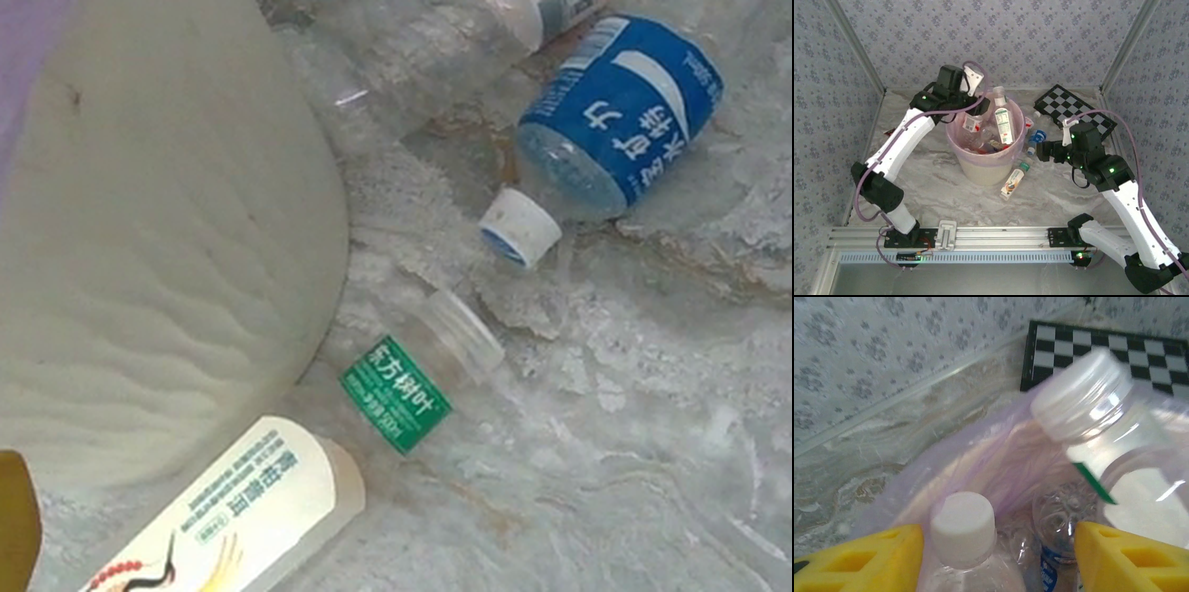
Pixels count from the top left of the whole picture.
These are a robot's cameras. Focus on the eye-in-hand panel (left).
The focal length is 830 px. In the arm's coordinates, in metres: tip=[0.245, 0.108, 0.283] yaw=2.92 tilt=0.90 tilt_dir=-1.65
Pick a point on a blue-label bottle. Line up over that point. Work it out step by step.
Blue-label bottle: at (628, 106)
Going straight down, the gripper lands at: (562, 543)
Offset right in the image ~ 0.041 m
Offset up in the image ~ 0.156 m
Image right, in the arm's axes = (cos(yaw), sin(yaw)) = (cos(2.92), sin(2.92)) = (-0.976, 0.220)
Image up, in the arm's axes = (-sin(yaw), cos(yaw)) = (-0.220, -0.976)
Move = offset right * image right + offset up * image up = 0.041 * (-0.976, 0.220) + 0.156 * (-0.220, -0.976) = (-0.074, -0.143) m
Target = tip + move = (0.245, 0.108) + (-0.074, -0.143) = (0.171, -0.035) m
Distance to move = sqrt((-0.074)**2 + (-0.143)**2) = 0.161 m
Lined up before moving (within 0.02 m)? 0.161 >= 0.02, so no
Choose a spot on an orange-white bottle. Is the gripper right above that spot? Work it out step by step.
Orange-white bottle: at (212, 554)
Going straight down, the gripper lands at: (562, 543)
Offset right in the image ~ -0.121 m
Offset up in the image ~ -0.004 m
Image right, in the arm's axes = (cos(yaw), sin(yaw)) = (cos(2.92), sin(2.92)) = (-0.976, 0.220)
Image up, in the arm's axes = (-sin(yaw), cos(yaw)) = (-0.220, -0.976)
Move = offset right * image right + offset up * image up = -0.121 * (-0.976, 0.220) + (-0.004) * (-0.220, -0.976) = (0.119, -0.023) m
Target = tip + move = (0.245, 0.108) + (0.119, -0.023) = (0.364, 0.085) m
Distance to move = sqrt(0.119**2 + (-0.023)**2) = 0.121 m
Lined up (within 0.02 m)? 0.121 >= 0.02, so no
